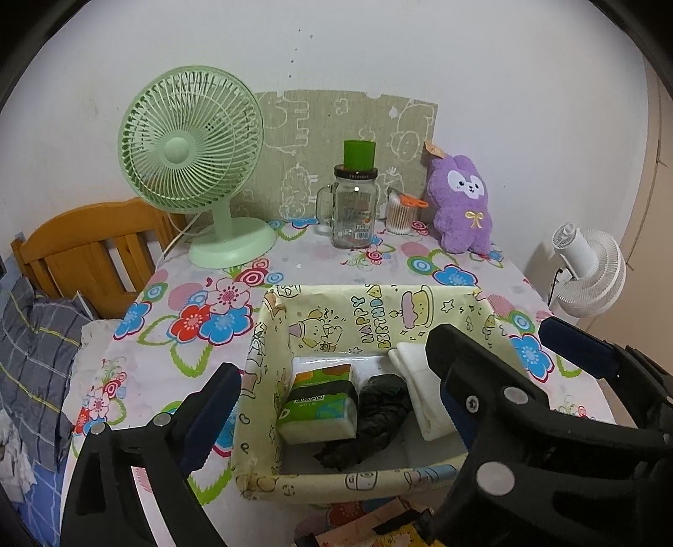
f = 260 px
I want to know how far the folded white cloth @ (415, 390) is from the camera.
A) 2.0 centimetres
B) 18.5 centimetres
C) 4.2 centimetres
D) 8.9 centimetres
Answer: B) 18.5 centimetres
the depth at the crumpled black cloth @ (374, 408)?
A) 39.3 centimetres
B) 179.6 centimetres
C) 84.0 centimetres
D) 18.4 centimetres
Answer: D) 18.4 centimetres
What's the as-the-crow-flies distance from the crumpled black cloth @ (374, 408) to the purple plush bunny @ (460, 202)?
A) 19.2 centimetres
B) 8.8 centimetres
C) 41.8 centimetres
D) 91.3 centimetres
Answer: C) 41.8 centimetres
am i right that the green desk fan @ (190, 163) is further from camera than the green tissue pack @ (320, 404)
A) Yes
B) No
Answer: A) Yes
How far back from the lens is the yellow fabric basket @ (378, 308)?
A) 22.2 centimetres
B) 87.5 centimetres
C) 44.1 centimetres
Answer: A) 22.2 centimetres
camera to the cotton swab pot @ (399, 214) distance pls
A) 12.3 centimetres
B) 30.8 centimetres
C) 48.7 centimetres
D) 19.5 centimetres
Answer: C) 48.7 centimetres
